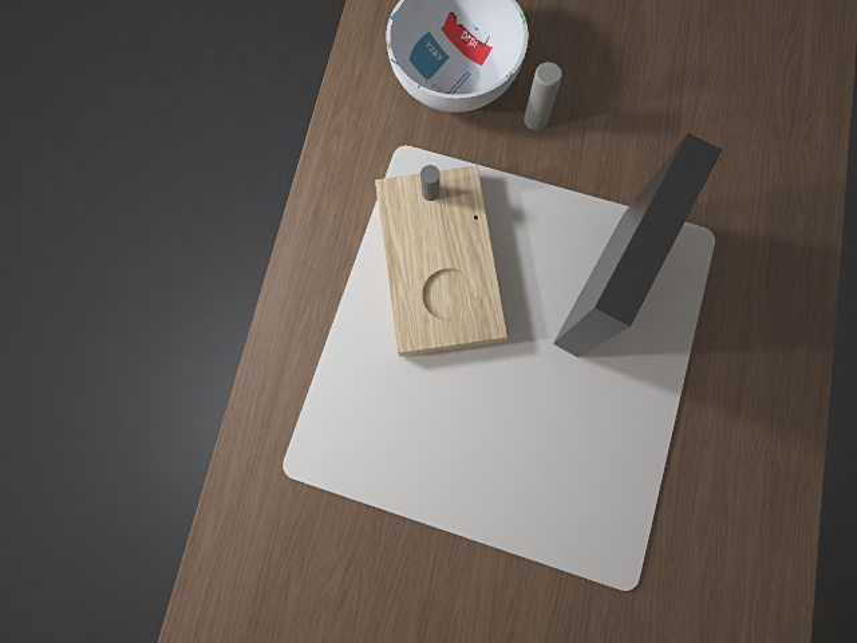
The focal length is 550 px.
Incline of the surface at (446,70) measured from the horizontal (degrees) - 0 degrees
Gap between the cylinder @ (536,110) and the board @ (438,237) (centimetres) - 6.9 centimetres
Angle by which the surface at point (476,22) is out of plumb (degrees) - 39 degrees
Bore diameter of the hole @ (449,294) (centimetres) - 4.6 centimetres
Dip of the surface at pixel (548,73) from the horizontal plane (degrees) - 0 degrees
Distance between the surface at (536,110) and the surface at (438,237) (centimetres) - 14.5 centimetres
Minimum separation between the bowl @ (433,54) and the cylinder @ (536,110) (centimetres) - 1.6 centimetres
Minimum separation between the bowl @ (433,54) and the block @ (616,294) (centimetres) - 14.7 centimetres
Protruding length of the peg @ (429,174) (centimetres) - 3.5 centimetres
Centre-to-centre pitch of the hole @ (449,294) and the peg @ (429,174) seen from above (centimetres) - 9.5 centimetres
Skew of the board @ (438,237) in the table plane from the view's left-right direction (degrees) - 82 degrees
